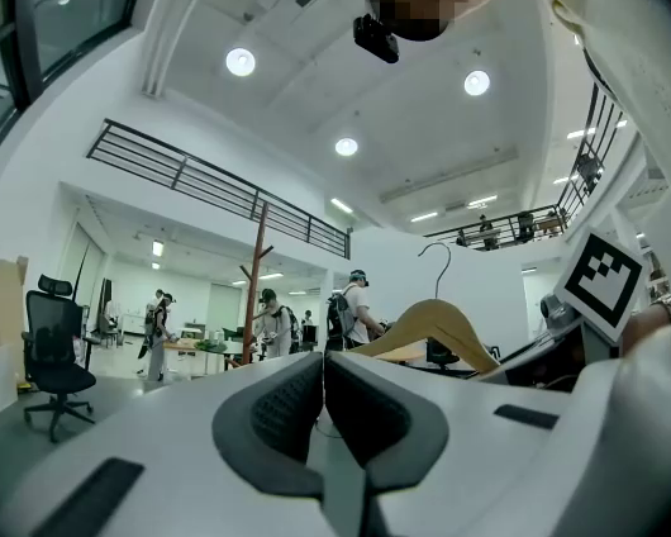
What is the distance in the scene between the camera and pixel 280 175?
4661 mm

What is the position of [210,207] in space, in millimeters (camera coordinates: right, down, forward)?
(-2292, -1128, 3016)

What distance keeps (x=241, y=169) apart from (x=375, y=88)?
3.61 metres

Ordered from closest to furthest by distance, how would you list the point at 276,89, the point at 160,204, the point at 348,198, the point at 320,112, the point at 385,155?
the point at 160,204, the point at 276,89, the point at 320,112, the point at 385,155, the point at 348,198

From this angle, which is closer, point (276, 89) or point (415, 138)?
point (276, 89)

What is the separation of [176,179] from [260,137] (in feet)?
7.82

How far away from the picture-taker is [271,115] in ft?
12.34

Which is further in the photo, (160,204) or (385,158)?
(385,158)

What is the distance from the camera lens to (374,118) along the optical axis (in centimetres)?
399.0

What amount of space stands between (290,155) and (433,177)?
4.62m

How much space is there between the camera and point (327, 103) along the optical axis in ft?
11.91

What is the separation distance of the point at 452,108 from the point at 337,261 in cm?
521.9

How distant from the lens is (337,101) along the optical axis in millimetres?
3609

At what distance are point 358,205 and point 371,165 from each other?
1.44 metres

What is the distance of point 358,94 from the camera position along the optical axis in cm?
344.0

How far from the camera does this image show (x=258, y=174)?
4.13 metres

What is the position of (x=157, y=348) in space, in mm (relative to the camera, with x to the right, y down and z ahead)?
(-3273, 1548, 2594)

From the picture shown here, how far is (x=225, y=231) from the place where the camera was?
3211 millimetres

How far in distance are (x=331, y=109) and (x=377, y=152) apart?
1820mm

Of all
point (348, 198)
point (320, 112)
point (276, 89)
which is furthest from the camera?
point (348, 198)

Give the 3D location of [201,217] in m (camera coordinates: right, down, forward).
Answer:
(-2.363, -0.903, 2.876)

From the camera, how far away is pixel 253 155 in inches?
160.41

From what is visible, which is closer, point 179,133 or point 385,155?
point 179,133
